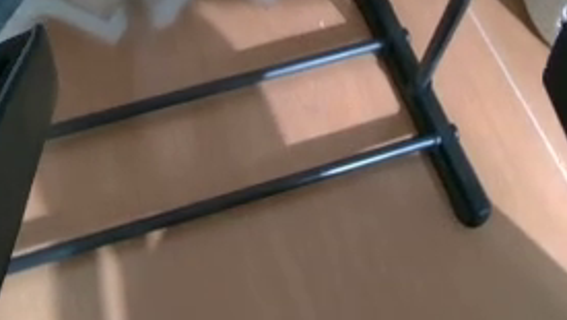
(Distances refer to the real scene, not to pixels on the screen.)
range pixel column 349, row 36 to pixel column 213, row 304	43.6 centimeters
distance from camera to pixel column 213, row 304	84.3 centimeters
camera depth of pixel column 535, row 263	88.9 centimeters
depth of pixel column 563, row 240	90.2 centimeters
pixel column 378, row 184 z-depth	91.5 centimeters
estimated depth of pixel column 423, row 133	93.7 centimeters
